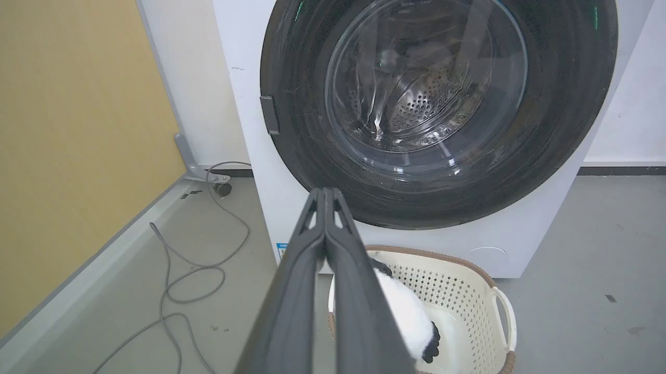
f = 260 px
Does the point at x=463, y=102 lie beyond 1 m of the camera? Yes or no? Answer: No
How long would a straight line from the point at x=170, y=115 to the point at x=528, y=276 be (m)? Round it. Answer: 1.31 m
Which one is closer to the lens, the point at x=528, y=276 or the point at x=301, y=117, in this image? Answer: The point at x=301, y=117
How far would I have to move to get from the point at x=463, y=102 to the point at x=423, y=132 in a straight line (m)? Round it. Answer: 0.08 m
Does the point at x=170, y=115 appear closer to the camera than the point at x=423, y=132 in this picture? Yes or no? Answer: No
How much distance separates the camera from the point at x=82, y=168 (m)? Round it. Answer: 0.69 m
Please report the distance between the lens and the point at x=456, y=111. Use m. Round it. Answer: 0.45 m
